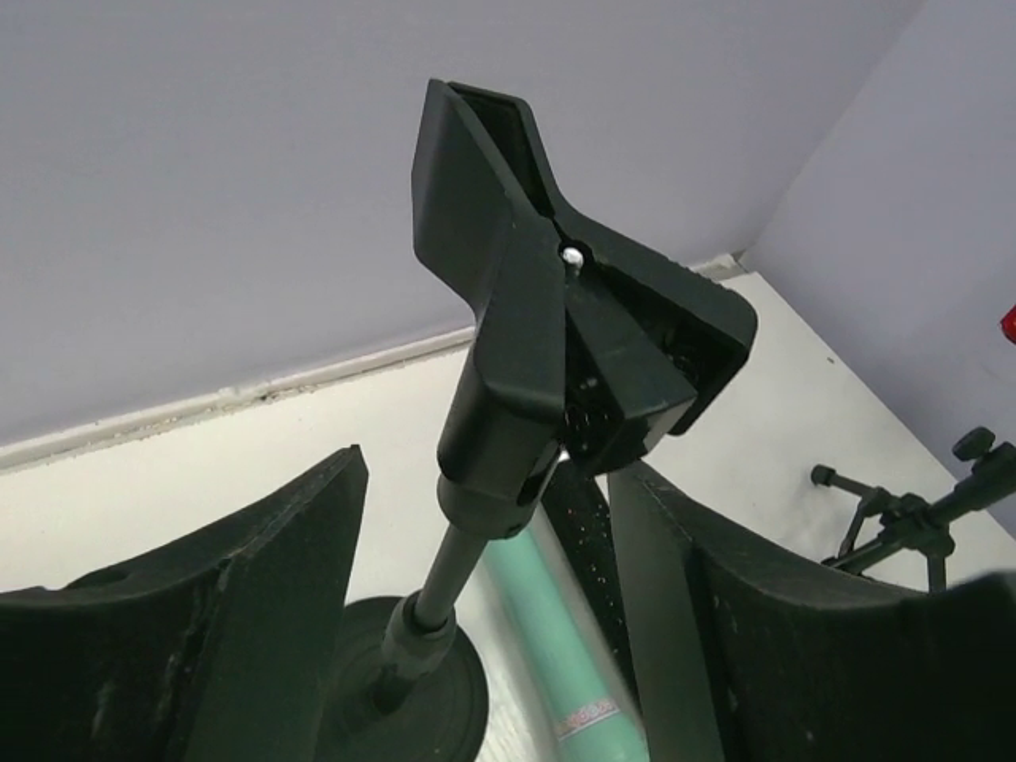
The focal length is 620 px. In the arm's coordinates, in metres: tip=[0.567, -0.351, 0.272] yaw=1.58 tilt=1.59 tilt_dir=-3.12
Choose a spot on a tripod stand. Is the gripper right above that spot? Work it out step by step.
Tripod stand: at (915, 524)
Going straight down, the gripper lands at: (485, 466)
Error right in the image ≈ 0.299 m
Error up in the image ≈ 0.101 m, after correcting for the viewing angle (in raw pixels, the point is below the landing spot)
Image right, in the arm's axes = (cos(yaw), sin(yaw)) = (cos(1.58), sin(1.58)) = (-0.009, 1.000)
Image up, in the arm's axes = (-sin(yaw), cos(yaw)) = (-1.000, -0.009)
Move = error right × image right + error up × image up = 0.299 × (-0.009, 1.000) + 0.101 × (-1.000, -0.009) = (-0.104, 0.298) m
Goal = tip + move = (0.567, -0.351) + (-0.104, 0.298) = (0.463, -0.053) m
Length of the move = √((-0.104)² + 0.298²) = 0.316 m
Lined up (within 0.02 m)? 0.316 ≥ 0.02, so no
